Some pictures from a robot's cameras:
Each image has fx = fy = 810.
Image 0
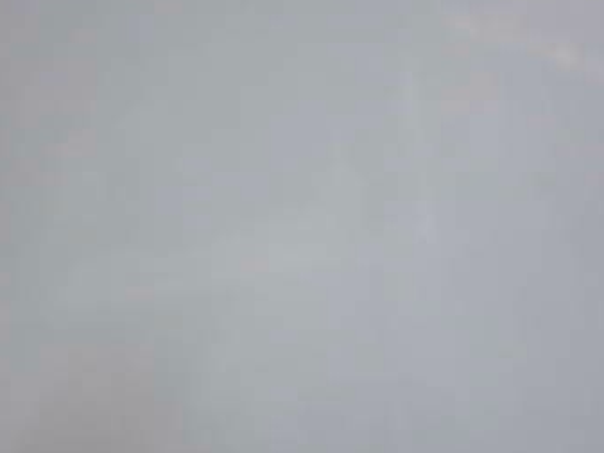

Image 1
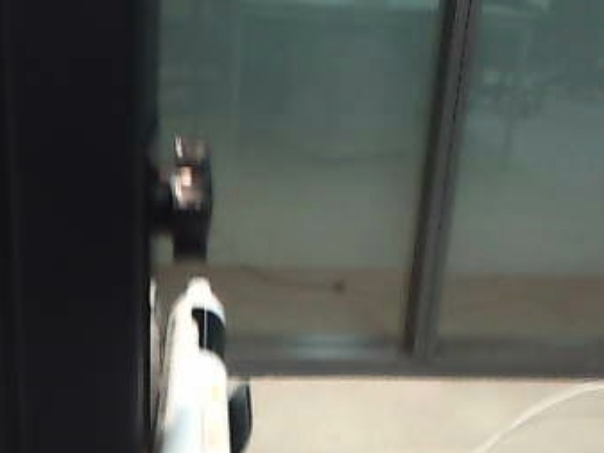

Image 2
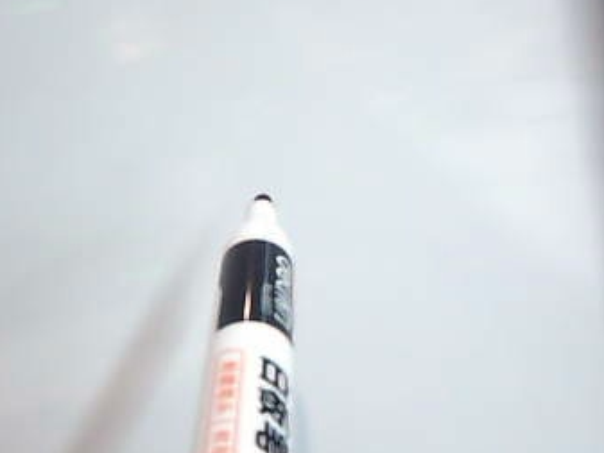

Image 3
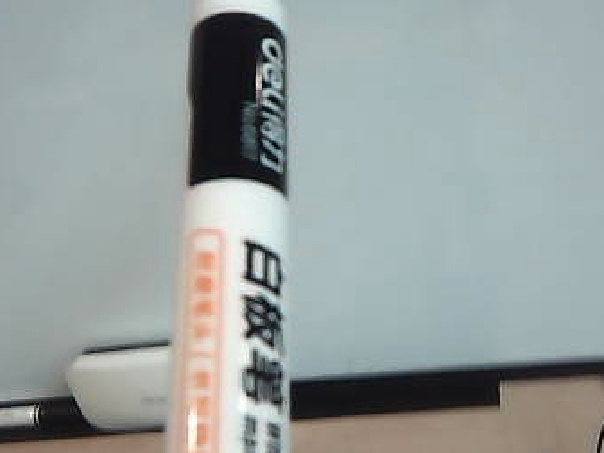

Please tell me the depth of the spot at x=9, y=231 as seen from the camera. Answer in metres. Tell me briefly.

I'd say 0.545 metres.

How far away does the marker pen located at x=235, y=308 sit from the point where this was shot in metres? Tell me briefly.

Maybe 0.095 metres.

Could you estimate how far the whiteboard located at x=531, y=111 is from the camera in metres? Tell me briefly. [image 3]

It's roughly 0.451 metres from the lens.

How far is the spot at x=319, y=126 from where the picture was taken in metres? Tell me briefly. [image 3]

About 0.473 metres from the camera.

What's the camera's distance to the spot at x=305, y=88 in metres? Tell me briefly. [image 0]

Its depth is about 0.411 metres.

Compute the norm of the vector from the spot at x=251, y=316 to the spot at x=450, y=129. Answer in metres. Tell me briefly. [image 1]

Estimated: 0.565 metres.

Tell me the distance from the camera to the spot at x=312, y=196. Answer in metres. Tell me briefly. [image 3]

Depth: 0.498 metres.

